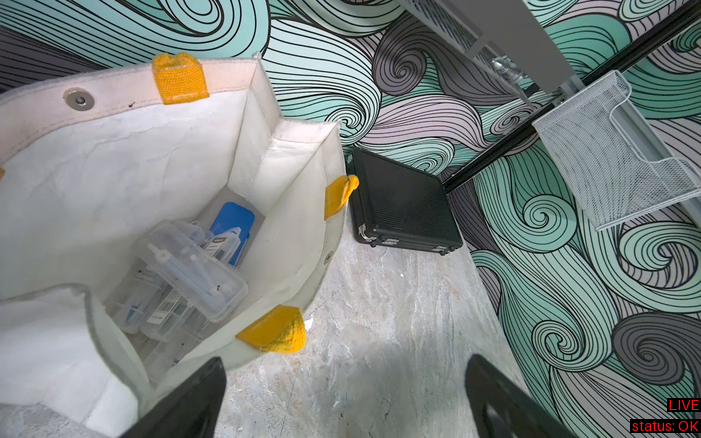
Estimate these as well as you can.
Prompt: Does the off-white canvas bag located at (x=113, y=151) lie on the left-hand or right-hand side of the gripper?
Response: left

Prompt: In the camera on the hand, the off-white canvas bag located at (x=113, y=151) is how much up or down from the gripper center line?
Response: up by 4.6 cm

